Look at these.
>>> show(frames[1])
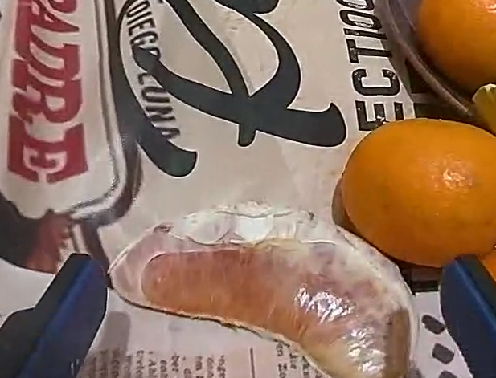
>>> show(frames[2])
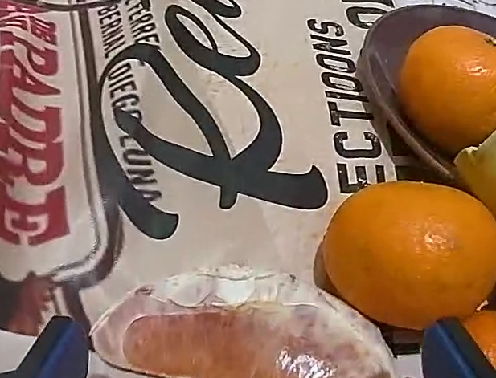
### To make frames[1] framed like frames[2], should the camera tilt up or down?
Up.

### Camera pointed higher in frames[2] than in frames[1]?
Yes.

